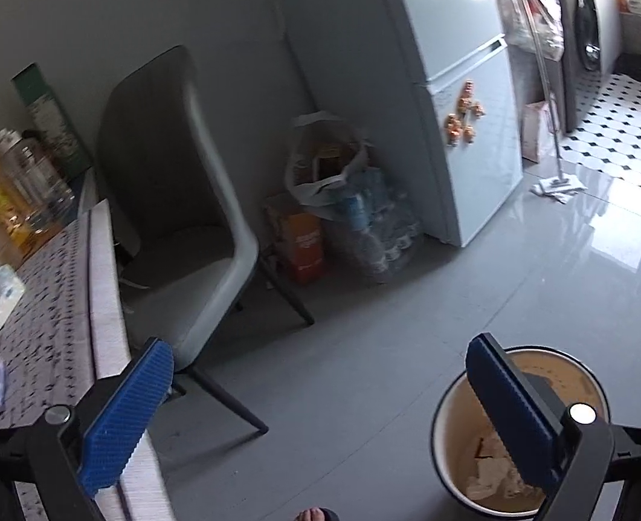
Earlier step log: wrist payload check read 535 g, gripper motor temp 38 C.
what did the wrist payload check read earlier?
535 g
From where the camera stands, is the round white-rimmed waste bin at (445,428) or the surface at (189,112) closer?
round white-rimmed waste bin at (445,428)
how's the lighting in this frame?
Dim, with some glare on the floor
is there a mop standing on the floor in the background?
Yes, a mop is standing near the patterned tile area.
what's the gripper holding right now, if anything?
Nothing, the jaws are open and empty.
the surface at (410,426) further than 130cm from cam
no
